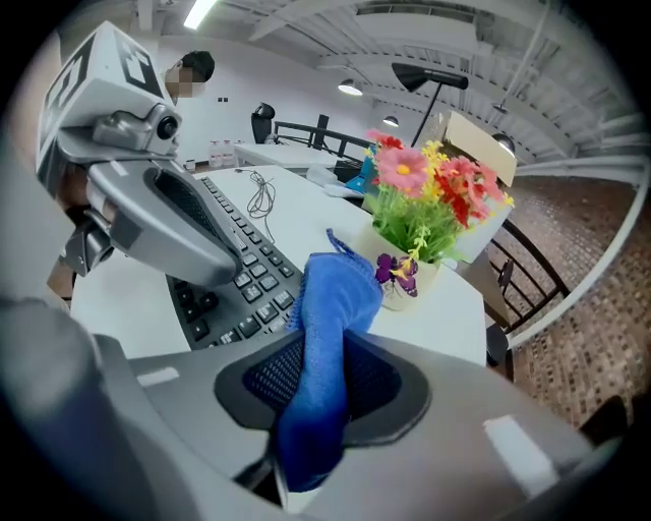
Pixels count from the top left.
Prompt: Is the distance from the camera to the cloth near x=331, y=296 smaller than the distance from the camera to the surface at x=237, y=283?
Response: Yes

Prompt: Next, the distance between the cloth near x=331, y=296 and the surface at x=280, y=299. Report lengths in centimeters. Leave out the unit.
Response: 5.3

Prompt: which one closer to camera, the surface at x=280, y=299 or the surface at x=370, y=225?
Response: surface at x=280, y=299

